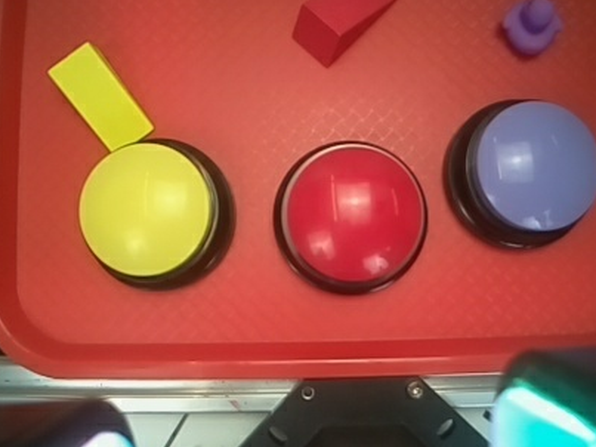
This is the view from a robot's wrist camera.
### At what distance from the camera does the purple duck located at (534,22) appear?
I'd estimate 10.9 in.

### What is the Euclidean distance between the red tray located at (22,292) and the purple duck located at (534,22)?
approx 13.4 in

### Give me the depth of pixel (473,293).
Depth: 11.1 in.

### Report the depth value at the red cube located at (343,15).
About 11.2 in from the camera.

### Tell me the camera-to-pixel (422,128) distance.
Roughly 11.6 in from the viewpoint.

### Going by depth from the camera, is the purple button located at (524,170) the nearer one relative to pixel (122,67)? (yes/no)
Yes

